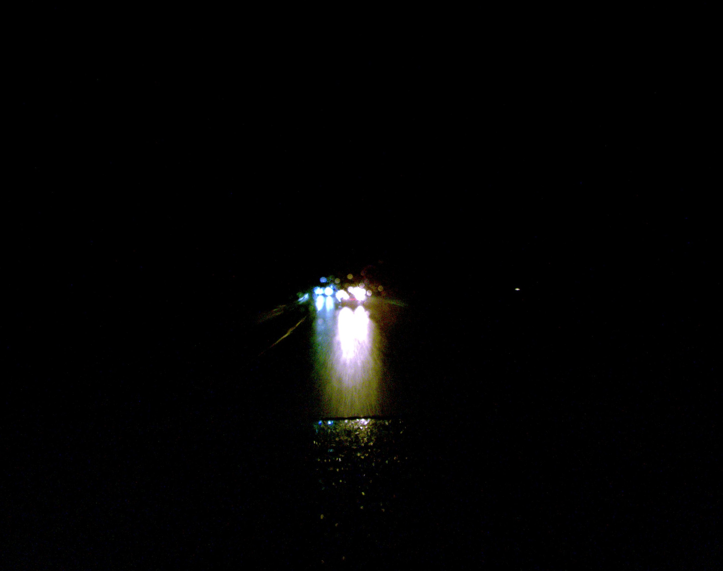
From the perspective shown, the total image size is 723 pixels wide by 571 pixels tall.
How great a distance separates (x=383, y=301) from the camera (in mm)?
21806

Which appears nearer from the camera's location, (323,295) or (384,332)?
(384,332)

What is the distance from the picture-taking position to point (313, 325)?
1114 centimetres

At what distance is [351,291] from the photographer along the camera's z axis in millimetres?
21915

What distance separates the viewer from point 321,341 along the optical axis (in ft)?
25.7

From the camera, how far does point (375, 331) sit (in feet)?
29.8

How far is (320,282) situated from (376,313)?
55.2 m

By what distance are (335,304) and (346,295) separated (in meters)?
2.43

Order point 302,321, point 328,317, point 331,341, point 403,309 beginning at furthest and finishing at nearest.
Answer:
point 403,309 → point 328,317 → point 302,321 → point 331,341

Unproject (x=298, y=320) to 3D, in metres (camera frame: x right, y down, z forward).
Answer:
(-3.08, 1.67, 12.51)

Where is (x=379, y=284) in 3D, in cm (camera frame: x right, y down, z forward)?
(430, -28, 6270)

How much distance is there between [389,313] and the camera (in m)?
14.2

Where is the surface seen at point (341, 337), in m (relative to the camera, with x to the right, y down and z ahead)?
(-0.65, 1.70, 8.40)

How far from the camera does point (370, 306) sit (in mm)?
17915

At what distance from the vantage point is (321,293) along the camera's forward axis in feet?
127

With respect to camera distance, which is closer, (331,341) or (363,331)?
(331,341)

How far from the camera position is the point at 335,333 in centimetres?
903

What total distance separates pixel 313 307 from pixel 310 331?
962 cm

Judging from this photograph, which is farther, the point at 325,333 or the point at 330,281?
the point at 330,281

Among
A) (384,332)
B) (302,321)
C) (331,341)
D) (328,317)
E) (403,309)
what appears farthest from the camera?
(403,309)

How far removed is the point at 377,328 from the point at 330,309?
26.4 ft

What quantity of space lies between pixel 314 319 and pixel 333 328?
3322 millimetres

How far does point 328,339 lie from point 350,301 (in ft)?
37.9
